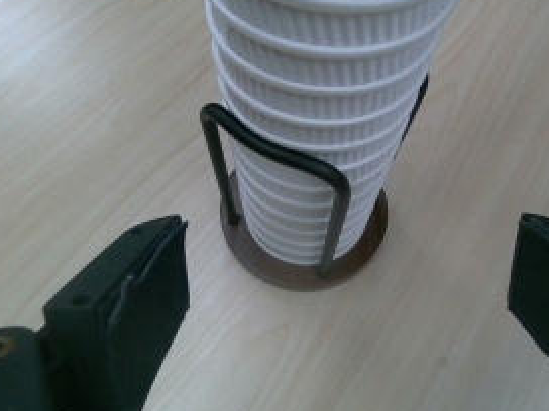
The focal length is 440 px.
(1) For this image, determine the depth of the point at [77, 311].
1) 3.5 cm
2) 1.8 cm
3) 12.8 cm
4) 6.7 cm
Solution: 4
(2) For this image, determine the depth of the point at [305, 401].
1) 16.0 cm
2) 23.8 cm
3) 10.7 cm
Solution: 2
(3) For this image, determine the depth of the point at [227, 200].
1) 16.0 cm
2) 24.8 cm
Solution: 2
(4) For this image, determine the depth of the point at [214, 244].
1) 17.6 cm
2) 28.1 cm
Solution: 2
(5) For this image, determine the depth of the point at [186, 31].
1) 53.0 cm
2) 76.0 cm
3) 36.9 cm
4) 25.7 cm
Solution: 3
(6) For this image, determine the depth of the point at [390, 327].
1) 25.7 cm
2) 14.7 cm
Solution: 1
